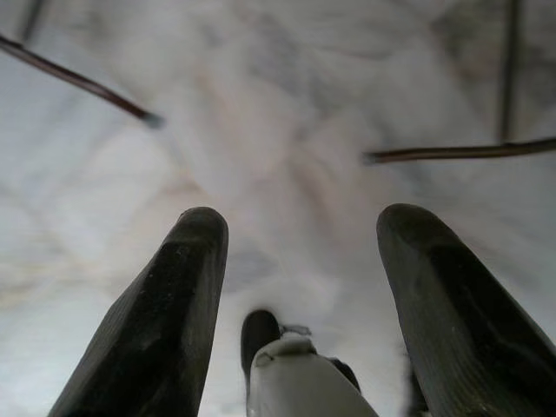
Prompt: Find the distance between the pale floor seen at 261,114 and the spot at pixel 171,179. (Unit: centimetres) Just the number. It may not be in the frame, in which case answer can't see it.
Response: 24.0

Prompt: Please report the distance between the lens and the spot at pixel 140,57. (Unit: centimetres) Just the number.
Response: 78.5

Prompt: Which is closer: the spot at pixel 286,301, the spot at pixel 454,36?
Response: spot at pixel 286,301

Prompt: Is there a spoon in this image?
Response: no

